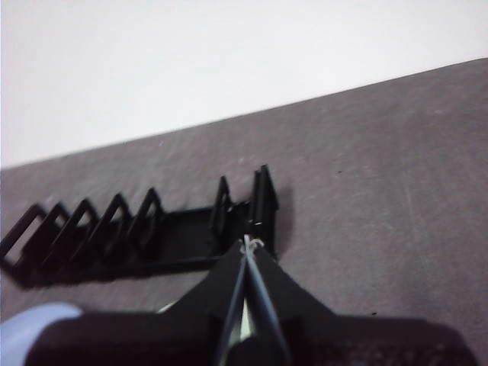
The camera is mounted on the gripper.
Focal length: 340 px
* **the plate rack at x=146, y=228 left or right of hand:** Left
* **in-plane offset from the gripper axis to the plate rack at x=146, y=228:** Left by 6.1 inches / down by 7.1 inches
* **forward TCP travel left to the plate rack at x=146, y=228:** 13.5 inches
